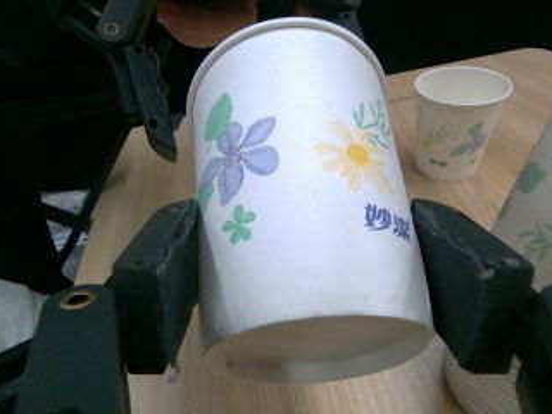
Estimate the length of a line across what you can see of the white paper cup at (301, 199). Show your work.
Actual size ≈ 4.6 cm
Endpoints: (201, 209), (403, 189)
Size in pixels = √((403 - 201)² + (209 - 189)²) = 203 px
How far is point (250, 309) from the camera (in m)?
0.069
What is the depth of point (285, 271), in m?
0.069
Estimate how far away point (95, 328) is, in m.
0.058
